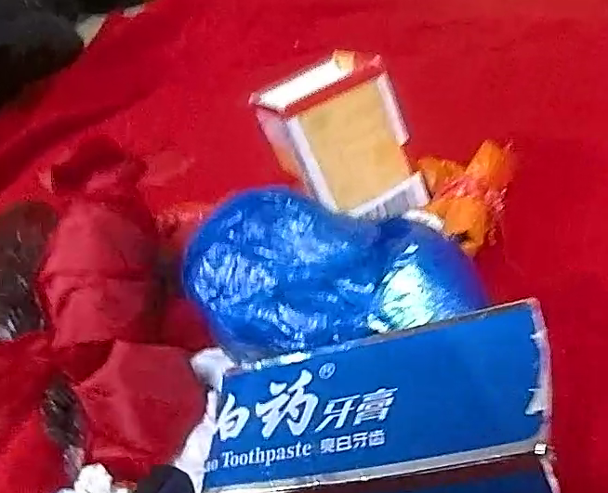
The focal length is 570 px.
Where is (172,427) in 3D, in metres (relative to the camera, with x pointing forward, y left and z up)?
(0.172, 0.043, -0.055)

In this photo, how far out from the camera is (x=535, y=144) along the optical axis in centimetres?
30.2

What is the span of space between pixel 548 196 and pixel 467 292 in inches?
5.22

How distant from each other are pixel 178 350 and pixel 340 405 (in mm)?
66

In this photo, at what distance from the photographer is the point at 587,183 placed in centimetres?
25.9

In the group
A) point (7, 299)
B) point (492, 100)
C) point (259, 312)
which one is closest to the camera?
point (259, 312)

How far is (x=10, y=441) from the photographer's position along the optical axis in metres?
0.26

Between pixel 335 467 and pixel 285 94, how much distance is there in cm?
17.1

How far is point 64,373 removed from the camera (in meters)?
0.17

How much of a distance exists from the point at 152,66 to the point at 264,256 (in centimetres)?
58.5

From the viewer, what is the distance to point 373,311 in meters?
0.15

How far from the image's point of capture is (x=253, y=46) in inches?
24.77

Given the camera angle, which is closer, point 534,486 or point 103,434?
point 534,486

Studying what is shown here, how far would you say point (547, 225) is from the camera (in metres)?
0.24

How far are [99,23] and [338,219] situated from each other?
889 mm

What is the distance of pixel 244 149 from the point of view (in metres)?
0.42

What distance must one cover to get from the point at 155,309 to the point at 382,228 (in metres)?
0.08

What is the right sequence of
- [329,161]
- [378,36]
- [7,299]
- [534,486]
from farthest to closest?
[378,36], [329,161], [7,299], [534,486]

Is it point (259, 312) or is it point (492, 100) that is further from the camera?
point (492, 100)

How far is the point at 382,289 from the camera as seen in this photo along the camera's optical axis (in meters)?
0.15

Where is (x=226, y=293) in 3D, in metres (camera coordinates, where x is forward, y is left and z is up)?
(0.161, 0.022, -0.013)

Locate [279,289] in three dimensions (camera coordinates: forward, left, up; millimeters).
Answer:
(156, 7, -12)

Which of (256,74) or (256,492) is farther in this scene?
(256,74)
